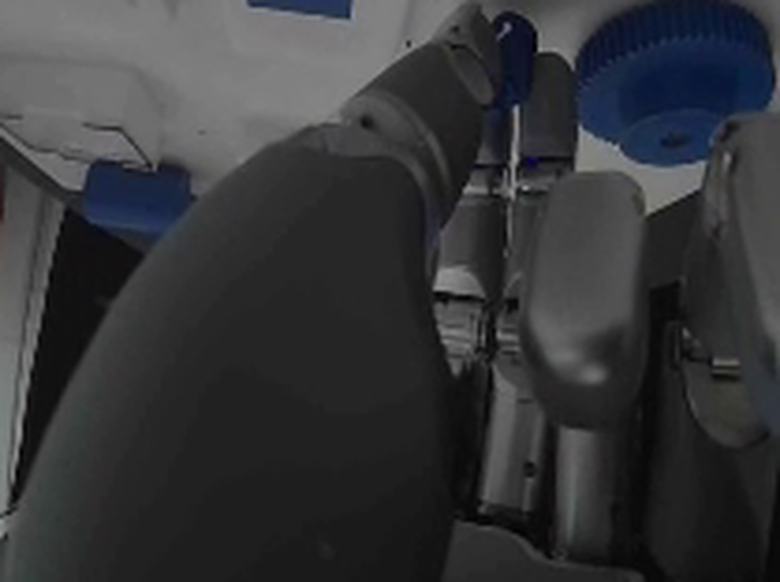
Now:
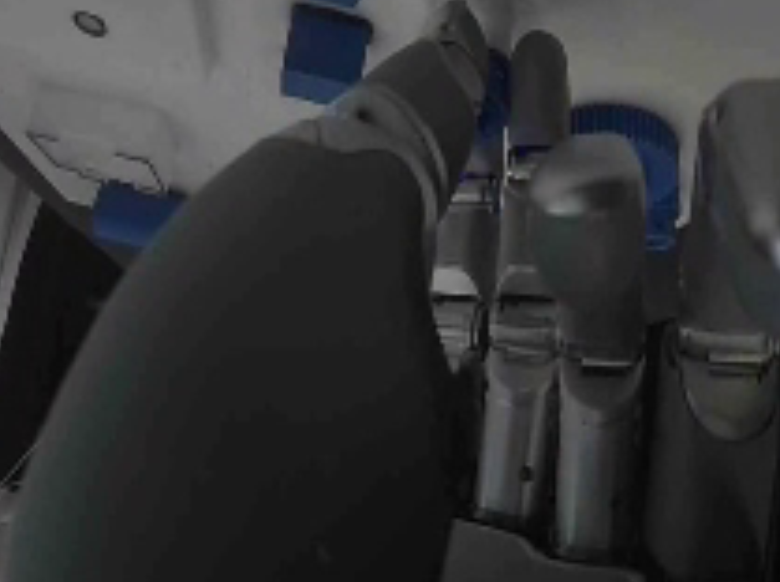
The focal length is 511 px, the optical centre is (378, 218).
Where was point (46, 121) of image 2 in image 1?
[6, 97]
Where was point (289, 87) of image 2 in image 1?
out of view
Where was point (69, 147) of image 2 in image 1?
[35, 124]
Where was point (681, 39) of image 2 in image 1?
out of view
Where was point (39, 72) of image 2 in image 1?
out of view
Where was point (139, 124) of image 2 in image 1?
[109, 88]
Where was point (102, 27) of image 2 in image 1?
out of view
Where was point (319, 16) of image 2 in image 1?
out of view
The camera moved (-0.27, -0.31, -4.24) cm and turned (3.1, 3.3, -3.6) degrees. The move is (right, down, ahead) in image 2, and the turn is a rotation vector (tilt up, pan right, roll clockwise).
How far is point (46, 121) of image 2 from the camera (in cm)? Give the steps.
In image 1: (6, 97)
Lens distortion: too large to triangulate
Depth: about 20.9 cm
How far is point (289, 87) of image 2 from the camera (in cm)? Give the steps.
In image 1: out of view, so can't triangulate
Depth: about 13.6 cm
